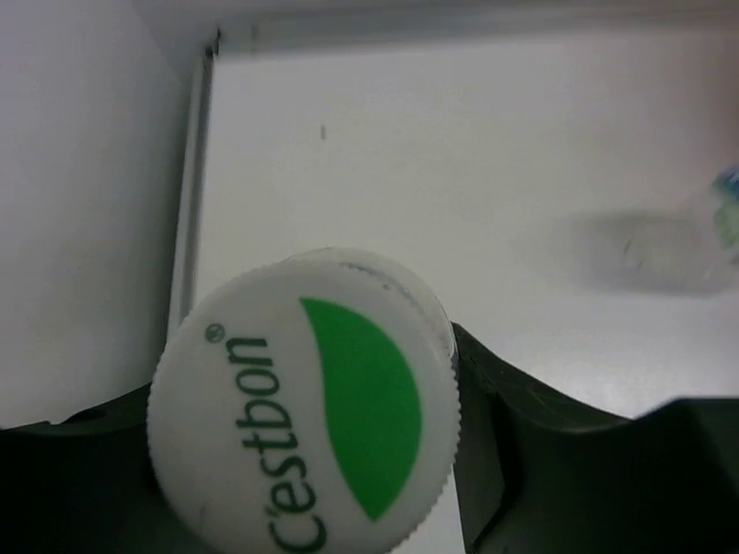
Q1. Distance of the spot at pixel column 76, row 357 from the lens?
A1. about 35.8 cm

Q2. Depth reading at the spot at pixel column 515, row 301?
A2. about 36.5 cm

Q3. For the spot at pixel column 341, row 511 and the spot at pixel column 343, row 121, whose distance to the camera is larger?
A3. the spot at pixel column 343, row 121

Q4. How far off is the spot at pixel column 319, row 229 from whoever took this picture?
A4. about 39.5 cm

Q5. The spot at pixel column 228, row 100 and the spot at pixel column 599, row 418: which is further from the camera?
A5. the spot at pixel column 228, row 100

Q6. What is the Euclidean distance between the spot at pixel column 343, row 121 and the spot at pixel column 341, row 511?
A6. about 41.2 cm

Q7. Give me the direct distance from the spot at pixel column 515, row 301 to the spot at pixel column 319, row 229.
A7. about 17.6 cm

